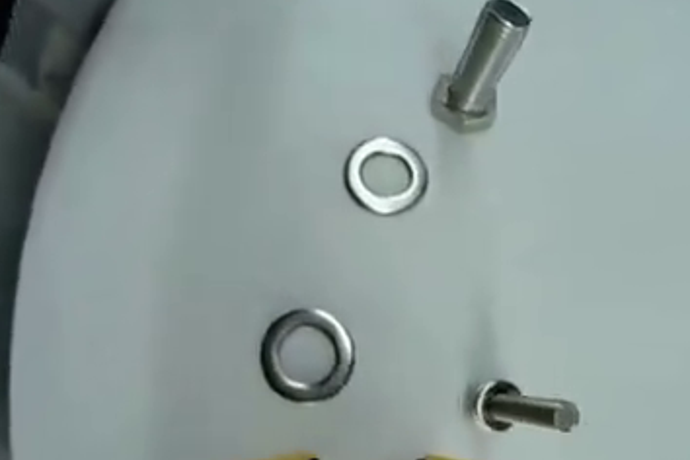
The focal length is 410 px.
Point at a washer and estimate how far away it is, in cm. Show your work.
Pixel: (394, 203)
Edge pixels: (357, 147), (413, 204)
Size in pixels = √((413 - 357)² + (204 - 147)²) = 80 px
Physical size ≈ 3.5 cm
Distance from the camera = focal length × physical size / size in pixels = 410 × 3.5 / 80 = 17.9 cm
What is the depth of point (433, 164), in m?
0.174
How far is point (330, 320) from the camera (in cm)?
15.6
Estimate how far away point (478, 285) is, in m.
0.163
